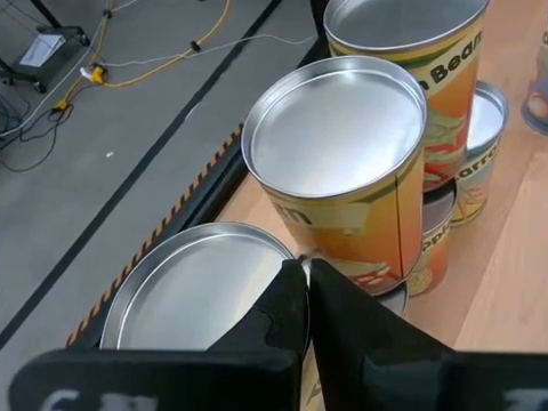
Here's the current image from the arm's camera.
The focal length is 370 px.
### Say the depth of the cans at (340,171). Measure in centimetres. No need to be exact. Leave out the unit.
12

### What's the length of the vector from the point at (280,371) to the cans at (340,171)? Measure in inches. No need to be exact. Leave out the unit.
4

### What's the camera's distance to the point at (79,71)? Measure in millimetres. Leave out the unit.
2588

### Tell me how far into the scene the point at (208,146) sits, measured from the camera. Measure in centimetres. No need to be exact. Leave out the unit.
175

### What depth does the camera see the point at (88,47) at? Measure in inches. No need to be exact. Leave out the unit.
108

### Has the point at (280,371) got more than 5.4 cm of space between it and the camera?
nope

